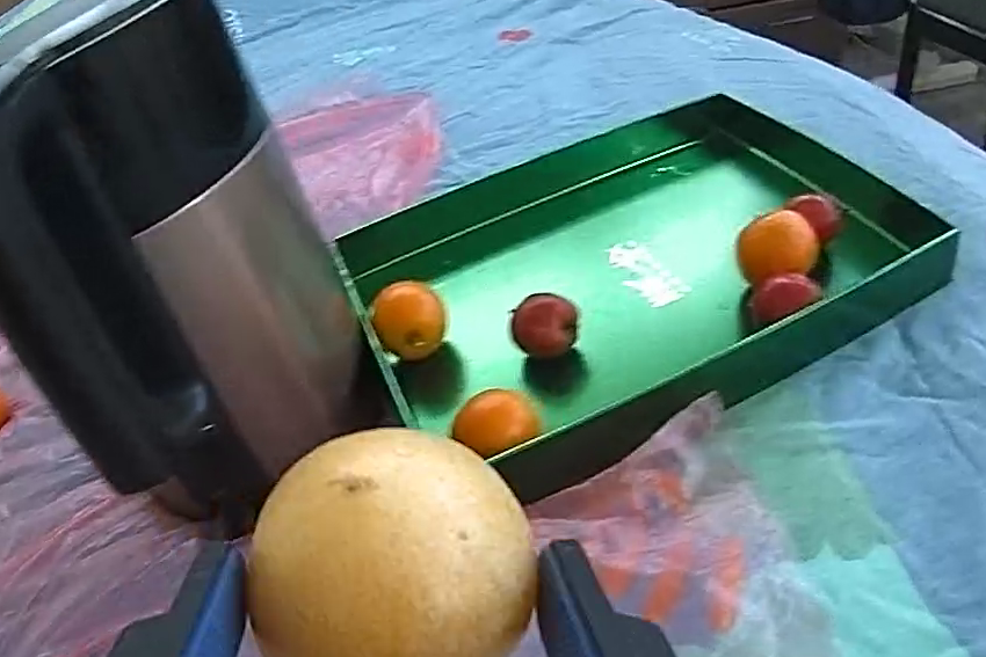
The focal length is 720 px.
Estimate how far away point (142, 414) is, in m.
0.224
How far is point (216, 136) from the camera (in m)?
0.248
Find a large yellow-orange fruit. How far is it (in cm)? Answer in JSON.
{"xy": [393, 574], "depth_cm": 10.3}
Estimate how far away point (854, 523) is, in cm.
22.6
